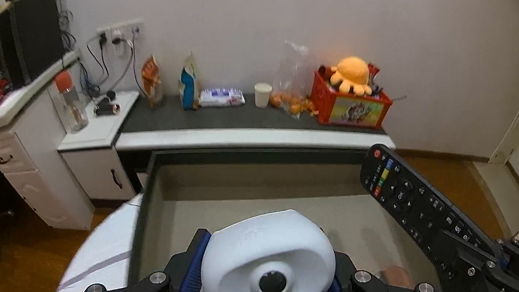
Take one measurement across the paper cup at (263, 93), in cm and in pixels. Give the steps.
Physical size ~ 11.3 cm
Edges: (263, 82), (263, 108)
Apparent size = 108 - 82 = 26 px
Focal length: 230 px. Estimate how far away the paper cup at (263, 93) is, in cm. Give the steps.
Depth = focal length * physical size / apparent size = 230 * 11.3 / 26 = 100.0 cm
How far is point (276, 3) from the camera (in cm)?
71.2
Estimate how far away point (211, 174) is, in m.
0.234
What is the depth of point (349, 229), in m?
0.234
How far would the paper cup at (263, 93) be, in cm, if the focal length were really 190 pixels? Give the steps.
Depth = focal length * physical size / apparent size = 190 * 11.3 / 26 = 82.6 cm
